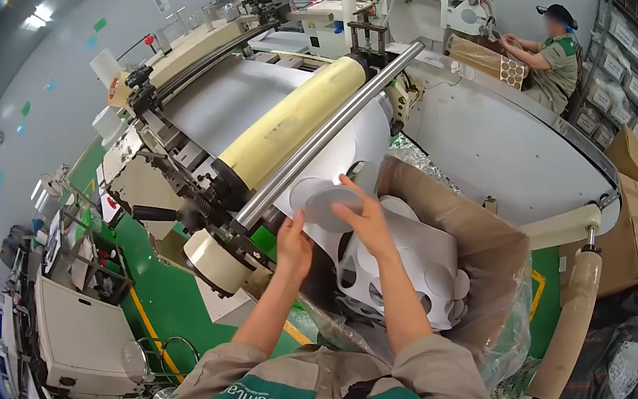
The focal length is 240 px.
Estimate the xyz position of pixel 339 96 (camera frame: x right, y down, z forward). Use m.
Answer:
(0.039, -0.202, 0.448)

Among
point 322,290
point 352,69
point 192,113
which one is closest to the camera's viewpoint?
point 352,69

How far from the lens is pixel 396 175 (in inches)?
32.19

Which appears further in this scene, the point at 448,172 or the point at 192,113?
the point at 448,172

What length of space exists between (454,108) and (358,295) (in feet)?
1.93

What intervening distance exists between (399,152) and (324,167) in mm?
1119

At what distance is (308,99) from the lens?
1.400ft

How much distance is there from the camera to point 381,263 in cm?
36.5

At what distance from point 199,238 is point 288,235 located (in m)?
0.20

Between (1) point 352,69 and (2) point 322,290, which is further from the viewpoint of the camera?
(2) point 322,290

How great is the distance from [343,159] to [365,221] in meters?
0.16

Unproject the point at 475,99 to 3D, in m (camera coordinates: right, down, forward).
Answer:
(0.422, -0.273, 0.517)

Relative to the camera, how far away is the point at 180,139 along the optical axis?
63.0 cm

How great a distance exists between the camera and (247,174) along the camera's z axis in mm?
400

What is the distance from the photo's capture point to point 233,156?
39.1 cm

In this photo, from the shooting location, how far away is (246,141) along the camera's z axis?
0.39 m

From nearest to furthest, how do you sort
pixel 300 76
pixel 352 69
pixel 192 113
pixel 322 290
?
1. pixel 352 69
2. pixel 192 113
3. pixel 300 76
4. pixel 322 290

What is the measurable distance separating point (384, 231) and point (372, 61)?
1.359ft

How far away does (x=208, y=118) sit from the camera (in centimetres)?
55.4

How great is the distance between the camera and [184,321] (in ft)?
6.47

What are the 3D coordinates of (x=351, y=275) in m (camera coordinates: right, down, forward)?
(0.086, 0.203, 0.626)

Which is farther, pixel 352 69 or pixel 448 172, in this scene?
pixel 448 172

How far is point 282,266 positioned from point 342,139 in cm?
26.9
